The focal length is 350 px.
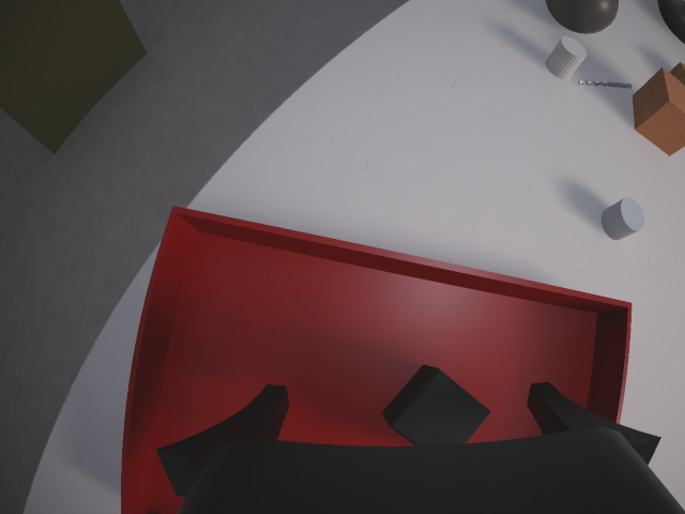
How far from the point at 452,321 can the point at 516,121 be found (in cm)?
11.3

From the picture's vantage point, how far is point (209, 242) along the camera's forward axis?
0.460 feet

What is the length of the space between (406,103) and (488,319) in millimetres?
110

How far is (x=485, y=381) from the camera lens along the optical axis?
0.13m

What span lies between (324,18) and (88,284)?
129.0cm

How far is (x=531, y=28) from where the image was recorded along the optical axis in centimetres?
18.2

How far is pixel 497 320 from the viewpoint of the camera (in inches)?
5.20

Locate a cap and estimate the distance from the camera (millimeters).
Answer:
(623, 218), 129 millimeters

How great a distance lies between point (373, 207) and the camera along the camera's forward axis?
5.79 inches

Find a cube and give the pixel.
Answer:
(435,410)

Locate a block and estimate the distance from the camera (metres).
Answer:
[667,112], 0.134 metres

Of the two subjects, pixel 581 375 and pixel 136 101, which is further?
pixel 136 101

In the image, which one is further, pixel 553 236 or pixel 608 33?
pixel 608 33

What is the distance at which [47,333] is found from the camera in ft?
2.90

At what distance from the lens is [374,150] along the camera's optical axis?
154 millimetres

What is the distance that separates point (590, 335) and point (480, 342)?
0.06 m

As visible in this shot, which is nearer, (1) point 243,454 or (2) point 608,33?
(1) point 243,454

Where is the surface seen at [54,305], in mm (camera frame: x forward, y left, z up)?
(908, 989, -161)

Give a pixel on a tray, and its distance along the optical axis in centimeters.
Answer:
(345, 342), 13.1 centimeters

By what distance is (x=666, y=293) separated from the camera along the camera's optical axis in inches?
5.36

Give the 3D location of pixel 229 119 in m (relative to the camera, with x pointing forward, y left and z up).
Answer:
(1.058, 0.381, 0.447)
